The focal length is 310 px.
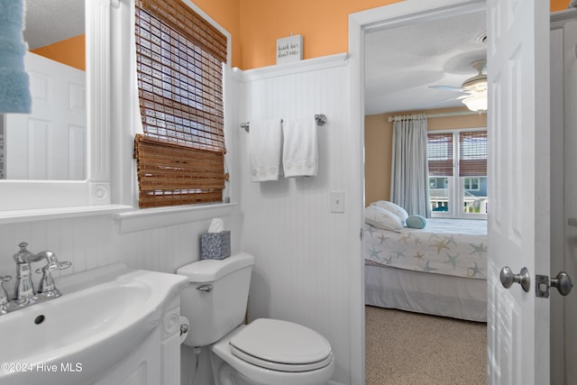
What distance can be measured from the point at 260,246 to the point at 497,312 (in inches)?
48.7

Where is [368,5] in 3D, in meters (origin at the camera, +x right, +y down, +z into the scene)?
(0.42, -0.99, 1.67)

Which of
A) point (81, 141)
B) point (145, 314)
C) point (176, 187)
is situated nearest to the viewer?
point (145, 314)

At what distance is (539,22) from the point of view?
30.1 inches

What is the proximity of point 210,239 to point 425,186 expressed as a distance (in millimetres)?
4438

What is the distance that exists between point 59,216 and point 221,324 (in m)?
0.86

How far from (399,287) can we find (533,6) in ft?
8.39

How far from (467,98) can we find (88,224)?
11.3ft

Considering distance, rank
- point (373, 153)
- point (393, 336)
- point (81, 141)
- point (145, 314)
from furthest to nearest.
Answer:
point (373, 153) > point (393, 336) > point (81, 141) > point (145, 314)

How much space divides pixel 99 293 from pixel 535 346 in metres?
1.23

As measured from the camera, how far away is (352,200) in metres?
1.70

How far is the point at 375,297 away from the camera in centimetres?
300

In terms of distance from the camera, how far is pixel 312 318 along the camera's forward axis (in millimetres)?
1812

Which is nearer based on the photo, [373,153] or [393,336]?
[393,336]

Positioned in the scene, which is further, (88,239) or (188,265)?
(188,265)

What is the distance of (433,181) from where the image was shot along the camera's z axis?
17.5ft

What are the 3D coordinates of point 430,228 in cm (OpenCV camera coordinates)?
(153, 39, 338)

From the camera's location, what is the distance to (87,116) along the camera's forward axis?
1124mm

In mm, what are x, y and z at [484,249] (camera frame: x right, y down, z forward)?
(1674, 485, 2678)

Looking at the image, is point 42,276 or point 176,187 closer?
point 42,276

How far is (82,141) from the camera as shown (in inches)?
43.7

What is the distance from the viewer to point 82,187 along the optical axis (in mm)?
1104

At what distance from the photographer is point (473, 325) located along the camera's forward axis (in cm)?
264
